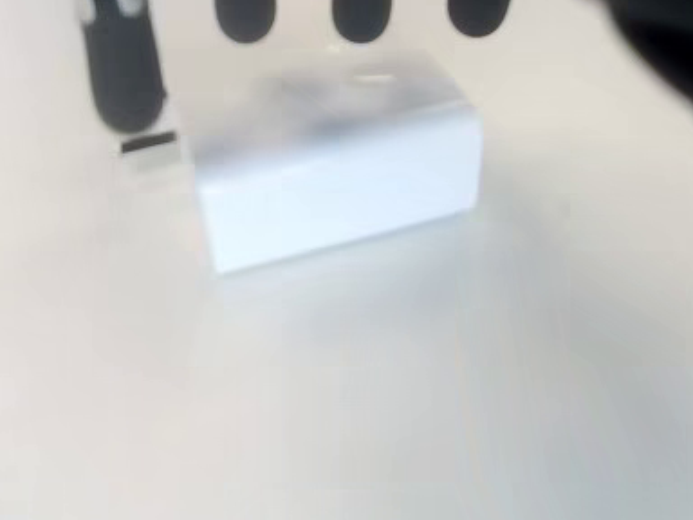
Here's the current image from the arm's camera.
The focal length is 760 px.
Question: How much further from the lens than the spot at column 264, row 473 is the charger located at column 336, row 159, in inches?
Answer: 0.9 inches.

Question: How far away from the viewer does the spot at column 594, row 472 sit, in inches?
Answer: 5.3 inches.

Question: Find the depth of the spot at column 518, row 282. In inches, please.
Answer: 6.6 inches.

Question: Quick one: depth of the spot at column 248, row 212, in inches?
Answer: 6.4 inches.

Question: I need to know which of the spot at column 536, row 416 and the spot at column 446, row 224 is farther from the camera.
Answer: The spot at column 446, row 224.

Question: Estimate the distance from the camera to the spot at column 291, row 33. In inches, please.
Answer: 9.8 inches.

